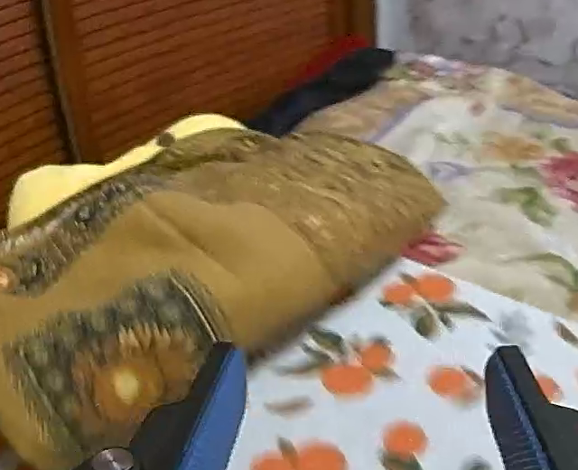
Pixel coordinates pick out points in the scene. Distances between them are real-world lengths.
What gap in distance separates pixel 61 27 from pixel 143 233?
1.940 feet

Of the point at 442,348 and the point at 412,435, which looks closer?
the point at 412,435

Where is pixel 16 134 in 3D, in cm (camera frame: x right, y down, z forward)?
(-42.2, -14.8, 77.3)

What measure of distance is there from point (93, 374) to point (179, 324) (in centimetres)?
4.6

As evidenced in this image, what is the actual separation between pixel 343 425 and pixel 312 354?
5.1cm

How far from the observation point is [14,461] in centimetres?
25.4

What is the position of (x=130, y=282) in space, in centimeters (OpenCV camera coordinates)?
(-7.9, 2.4, 26.9)

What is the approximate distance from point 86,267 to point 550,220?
0.75 m

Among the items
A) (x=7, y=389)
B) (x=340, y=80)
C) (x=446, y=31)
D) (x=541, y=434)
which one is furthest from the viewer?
(x=446, y=31)

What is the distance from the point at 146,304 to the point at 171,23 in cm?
75.8

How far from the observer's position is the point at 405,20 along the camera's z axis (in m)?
2.11

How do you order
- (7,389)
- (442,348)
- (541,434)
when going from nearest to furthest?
1. (541,434)
2. (7,389)
3. (442,348)

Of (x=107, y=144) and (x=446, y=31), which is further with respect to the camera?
(x=446, y=31)

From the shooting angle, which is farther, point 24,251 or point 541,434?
point 24,251

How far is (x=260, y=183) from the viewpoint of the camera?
0.34 metres

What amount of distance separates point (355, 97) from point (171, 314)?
996mm

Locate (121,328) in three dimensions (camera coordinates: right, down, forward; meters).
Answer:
(-0.076, 0.042, 0.240)

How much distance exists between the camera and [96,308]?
0.25 metres

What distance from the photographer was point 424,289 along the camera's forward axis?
1.090 feet

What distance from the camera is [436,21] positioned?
6.640ft

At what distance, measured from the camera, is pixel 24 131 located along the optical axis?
78.2cm

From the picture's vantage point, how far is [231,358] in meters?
0.11

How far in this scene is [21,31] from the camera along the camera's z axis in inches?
28.28
